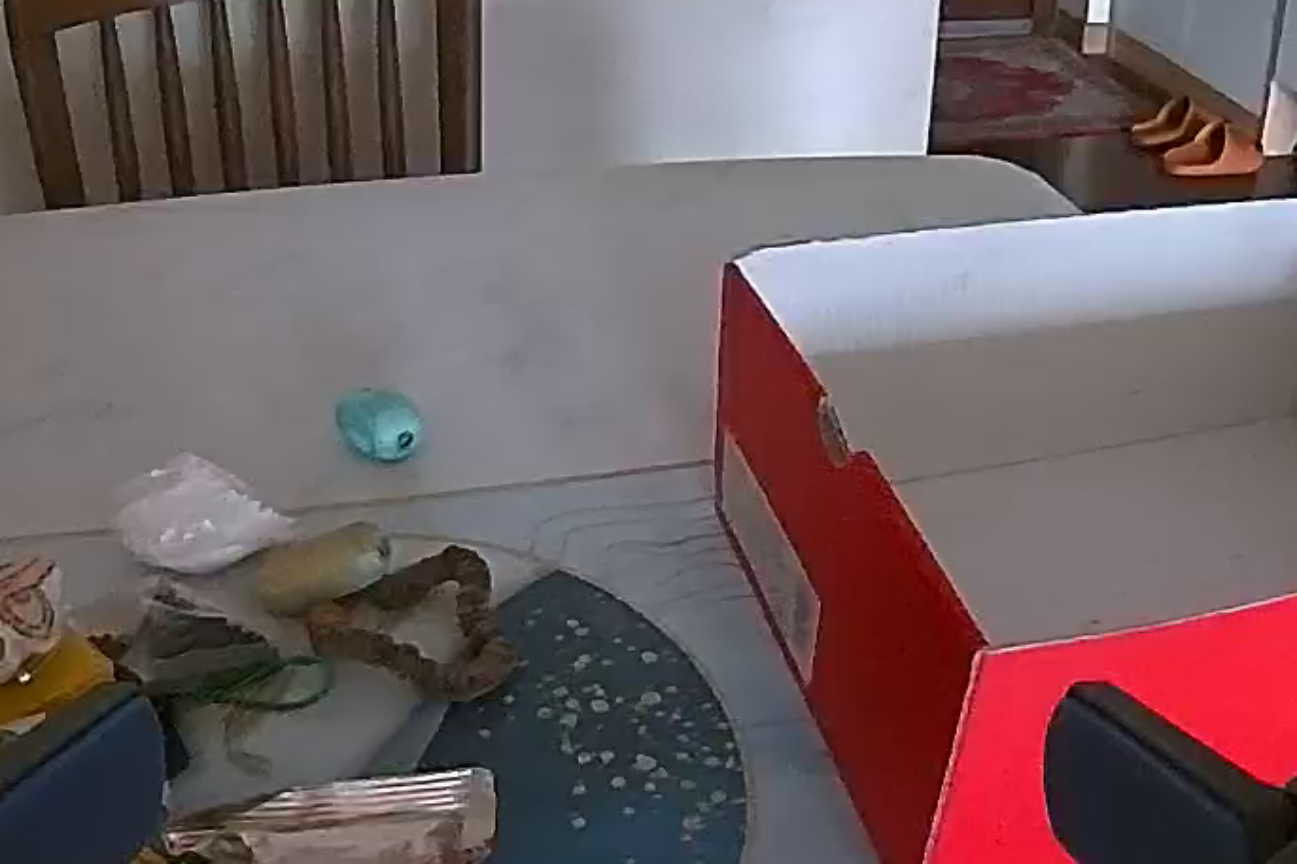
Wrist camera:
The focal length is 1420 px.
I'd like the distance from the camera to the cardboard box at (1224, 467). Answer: 0.55 m.
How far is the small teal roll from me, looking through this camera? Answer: 0.56 m.
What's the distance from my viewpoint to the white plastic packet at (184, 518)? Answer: 0.50 m.
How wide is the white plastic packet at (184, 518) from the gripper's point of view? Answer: 0.05 m.
